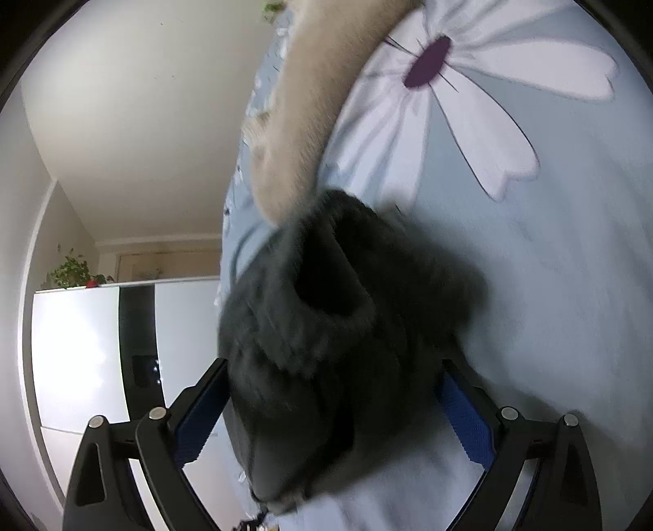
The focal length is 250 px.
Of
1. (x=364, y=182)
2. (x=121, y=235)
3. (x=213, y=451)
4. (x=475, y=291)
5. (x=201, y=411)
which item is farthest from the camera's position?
(x=121, y=235)

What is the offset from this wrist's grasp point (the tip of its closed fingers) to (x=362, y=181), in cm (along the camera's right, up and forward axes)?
(2.1, 11.0, 3.5)

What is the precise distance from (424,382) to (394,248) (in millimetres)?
63

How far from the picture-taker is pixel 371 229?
0.105 m

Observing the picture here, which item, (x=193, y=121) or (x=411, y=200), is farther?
(x=193, y=121)

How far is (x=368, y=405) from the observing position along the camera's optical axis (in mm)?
98

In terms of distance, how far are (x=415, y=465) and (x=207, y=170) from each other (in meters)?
2.424

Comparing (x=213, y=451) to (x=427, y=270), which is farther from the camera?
(x=213, y=451)

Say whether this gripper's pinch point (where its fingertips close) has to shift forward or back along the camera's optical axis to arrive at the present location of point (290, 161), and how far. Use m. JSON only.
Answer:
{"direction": "forward", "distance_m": 0.083}

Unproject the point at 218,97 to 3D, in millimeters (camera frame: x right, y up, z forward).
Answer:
(-783, 1322, 1254)

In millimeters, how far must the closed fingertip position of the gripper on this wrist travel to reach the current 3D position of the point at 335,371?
33

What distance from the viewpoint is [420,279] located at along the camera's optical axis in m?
0.103

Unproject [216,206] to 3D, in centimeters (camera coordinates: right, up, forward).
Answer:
(-122.6, 87.0, 240.4)

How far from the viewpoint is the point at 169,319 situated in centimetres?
135.9

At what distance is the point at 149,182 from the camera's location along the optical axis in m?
1.730

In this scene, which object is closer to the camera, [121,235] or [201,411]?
[201,411]

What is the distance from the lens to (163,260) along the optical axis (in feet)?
8.391

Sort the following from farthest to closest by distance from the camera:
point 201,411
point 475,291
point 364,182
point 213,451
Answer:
1. point 213,451
2. point 364,182
3. point 475,291
4. point 201,411

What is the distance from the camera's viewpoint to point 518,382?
7.4 centimetres

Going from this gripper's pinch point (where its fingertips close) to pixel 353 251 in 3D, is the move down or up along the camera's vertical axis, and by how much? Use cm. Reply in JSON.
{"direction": "up", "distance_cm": 5.2}

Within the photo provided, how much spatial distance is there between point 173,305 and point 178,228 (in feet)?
5.297

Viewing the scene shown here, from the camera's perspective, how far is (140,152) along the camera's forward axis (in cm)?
138.5

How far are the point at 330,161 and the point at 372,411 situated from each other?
0.193 m

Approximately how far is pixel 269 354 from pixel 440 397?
0.076 metres

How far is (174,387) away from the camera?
122.4 cm

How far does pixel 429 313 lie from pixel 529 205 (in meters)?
0.063

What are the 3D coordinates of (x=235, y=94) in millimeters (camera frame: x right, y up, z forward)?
(-663, 1339, 1273)
